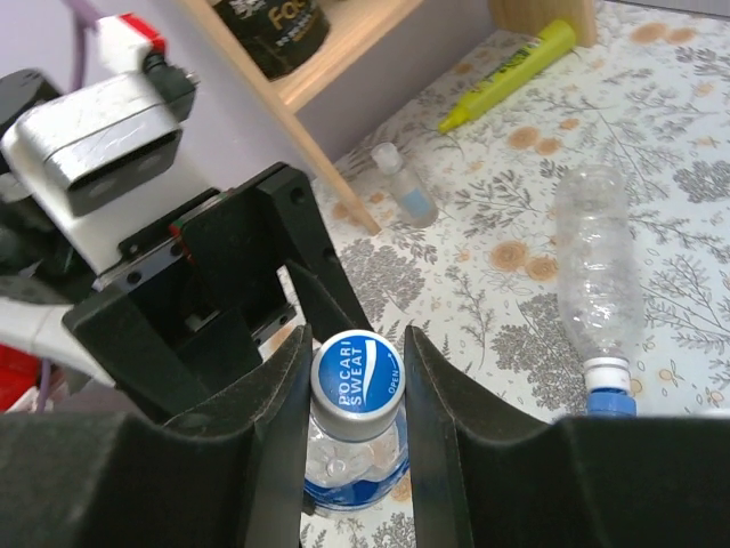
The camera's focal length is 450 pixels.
Any idea how wide the small bottle at (408, 191) is? I need it in cm. Answer: about 3.7cm
Estimate the camera's range to the yellow marker at (553, 42). I need it in cm. Answer: about 59.4cm
